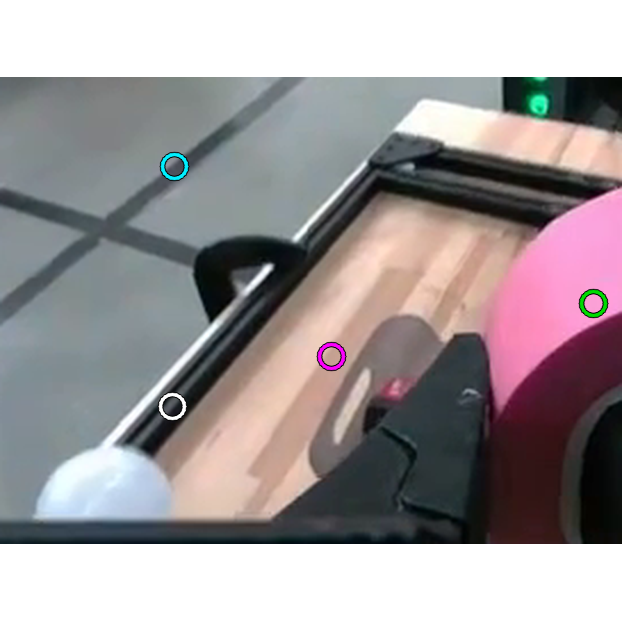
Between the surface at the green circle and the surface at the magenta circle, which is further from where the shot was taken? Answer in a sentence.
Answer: As for the surface at the magenta circle and the surface at the green circle, the farther away is the surface at the magenta circle.
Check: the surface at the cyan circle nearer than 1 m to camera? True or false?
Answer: false
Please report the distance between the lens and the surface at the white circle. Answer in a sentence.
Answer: The z-distance from the camera to the surface at the white circle is 0.58 m.
